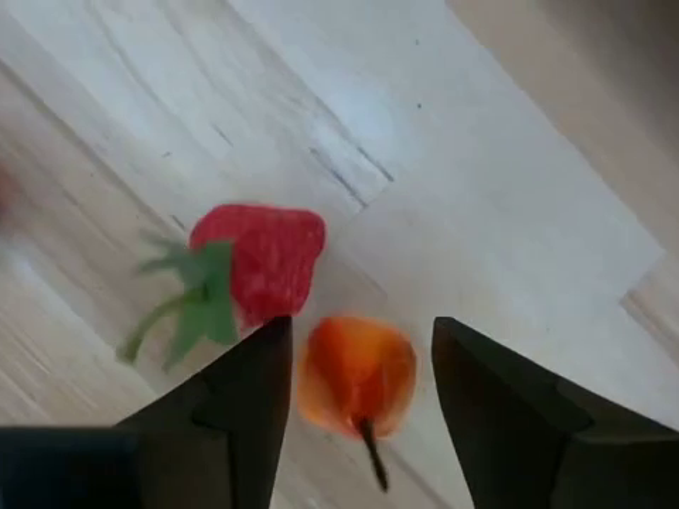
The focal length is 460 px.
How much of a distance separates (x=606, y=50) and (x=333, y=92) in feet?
0.259

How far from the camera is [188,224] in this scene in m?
0.124

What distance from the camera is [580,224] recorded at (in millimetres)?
135

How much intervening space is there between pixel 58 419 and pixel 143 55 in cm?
10.1

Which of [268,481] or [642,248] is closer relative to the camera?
[268,481]

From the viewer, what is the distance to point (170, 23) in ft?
0.401

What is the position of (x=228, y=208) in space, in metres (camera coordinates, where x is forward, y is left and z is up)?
(0.123, 0.030, 0.012)

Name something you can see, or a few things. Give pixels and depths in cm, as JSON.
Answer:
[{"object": "red strawberry", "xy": [260, 262], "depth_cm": 11.3}]

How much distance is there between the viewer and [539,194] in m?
0.133

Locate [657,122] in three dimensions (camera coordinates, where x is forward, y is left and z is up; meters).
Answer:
(0.136, -0.091, 0.038)

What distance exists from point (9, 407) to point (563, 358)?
0.156 metres

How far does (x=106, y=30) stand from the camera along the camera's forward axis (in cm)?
12.1

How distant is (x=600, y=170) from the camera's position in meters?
0.135

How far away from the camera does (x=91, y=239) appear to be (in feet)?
0.400

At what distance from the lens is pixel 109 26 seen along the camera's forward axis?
0.121 metres

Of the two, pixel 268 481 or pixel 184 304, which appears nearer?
pixel 268 481

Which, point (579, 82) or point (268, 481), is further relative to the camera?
point (579, 82)

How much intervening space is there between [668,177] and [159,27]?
14.9cm
